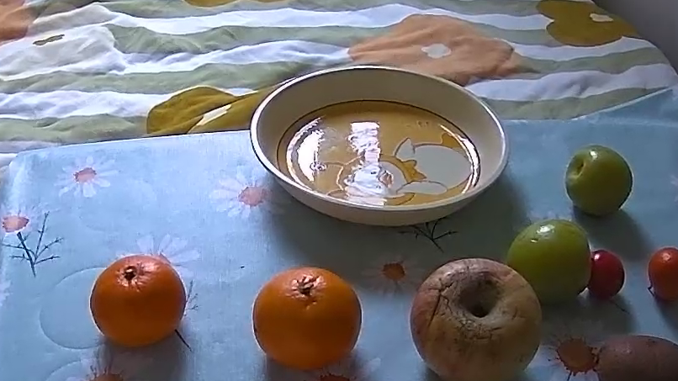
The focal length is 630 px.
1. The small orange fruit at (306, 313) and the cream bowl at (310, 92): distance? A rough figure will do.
About 261mm, straight-line.
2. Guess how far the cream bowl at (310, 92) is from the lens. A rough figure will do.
The depth is 527mm.
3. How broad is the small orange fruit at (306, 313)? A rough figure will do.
59mm wide.
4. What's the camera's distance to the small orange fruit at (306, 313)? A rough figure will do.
About 332mm from the camera.
